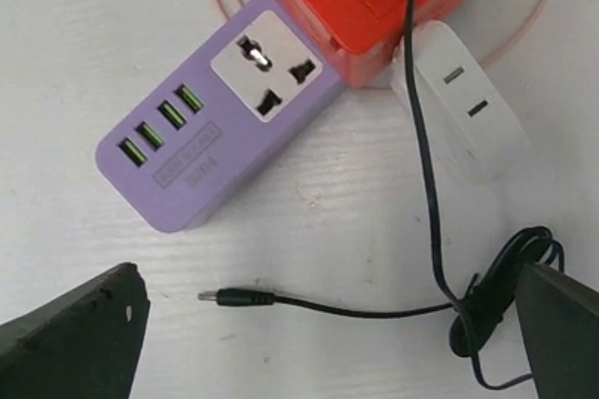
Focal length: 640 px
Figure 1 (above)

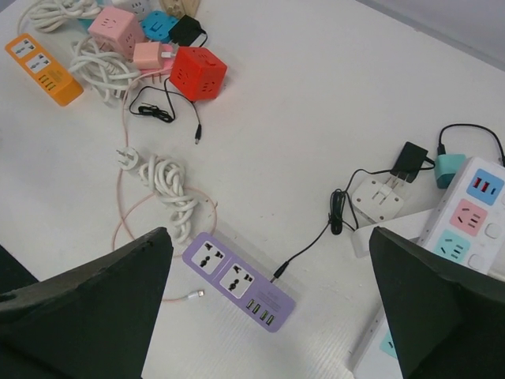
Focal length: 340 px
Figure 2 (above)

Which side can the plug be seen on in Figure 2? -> Left
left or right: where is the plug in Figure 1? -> Right
